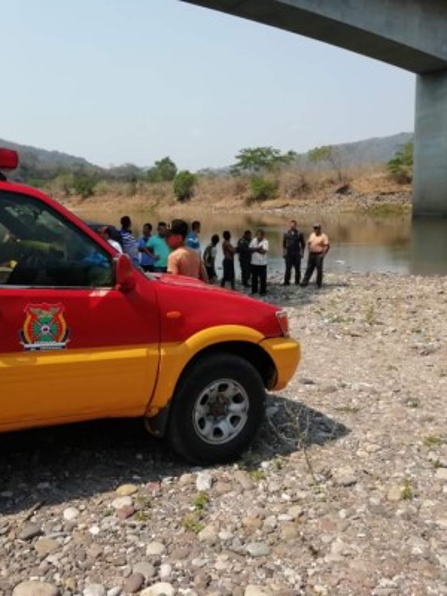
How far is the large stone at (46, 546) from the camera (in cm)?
362.7
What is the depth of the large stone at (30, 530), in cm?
375.4
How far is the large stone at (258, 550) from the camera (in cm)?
367.2
